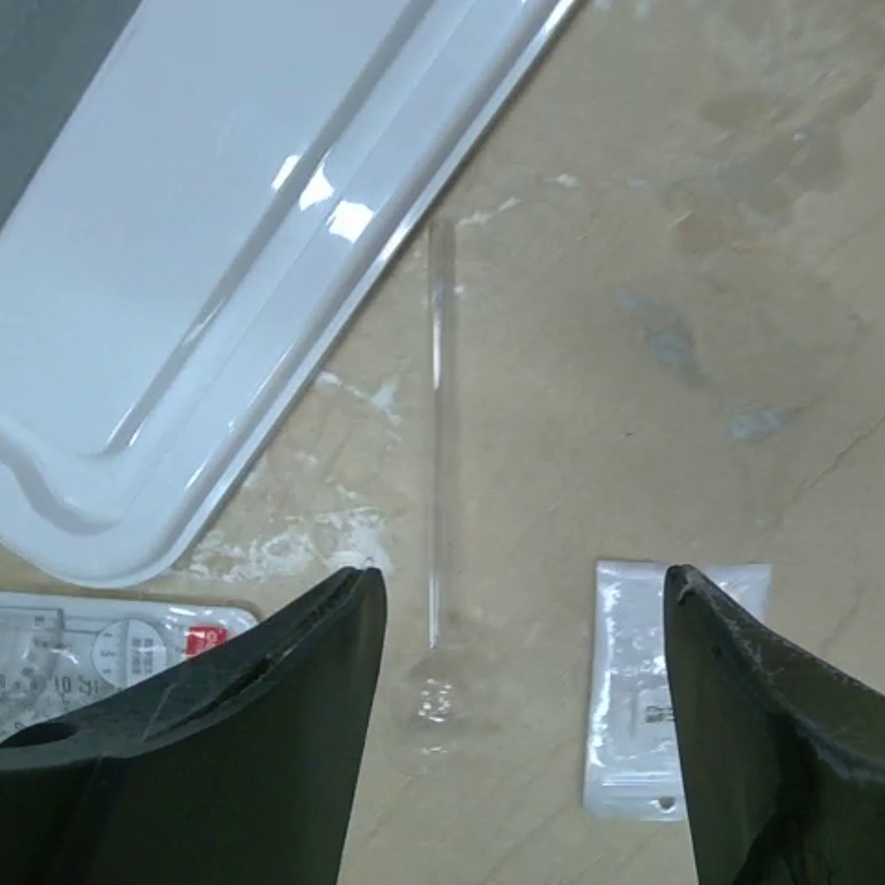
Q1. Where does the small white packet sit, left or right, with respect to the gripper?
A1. Right.

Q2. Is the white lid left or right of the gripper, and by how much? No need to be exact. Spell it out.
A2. Left by fourteen centimetres.

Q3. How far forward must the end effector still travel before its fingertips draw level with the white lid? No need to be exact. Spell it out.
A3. Nine centimetres.

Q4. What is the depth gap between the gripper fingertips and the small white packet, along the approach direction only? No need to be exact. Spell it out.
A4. Three centimetres.

